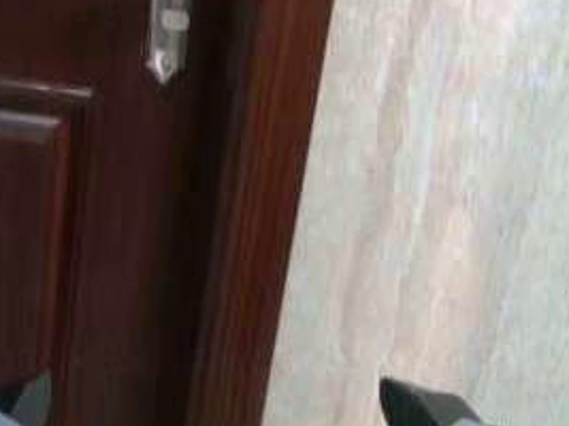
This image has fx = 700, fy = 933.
(1) Next: the surface at (239, 84) or the surface at (410, 337), which is closer to the camera? Tell me briefly.
Solution: It's the surface at (239, 84).
(2) From this vantage point, how far off is the surface at (442, 60)? Tell me briefly.
Solution: Around 29.5 inches.
(3) Please report the distance between the lens and the surface at (103, 282). Tell me briefly.
Solution: Depth: 31.7 inches.
(4) From where this photo was taken, how far away is the surface at (60, 171)? Tell me briefly.
Solution: I'd say 29.6 inches.
(5) How far are the surface at (410, 337) and the surface at (60, 171) from each other? Tell me briefly.
Solution: They're about 16.6 inches apart.
(6) please estimate depth for the surface at (197, 303)
Tell me briefly.
Solution: Close to 30.3 inches.
(7) What's the distance from my viewpoint to the surface at (224, 356)? Tell me briefly.
Solution: It's about 28.4 inches away.
(8) Can you measure the surface at (197, 303) to the surface at (239, 84)? Tell me briefly.
Solution: Somewhere around 7.8 inches.
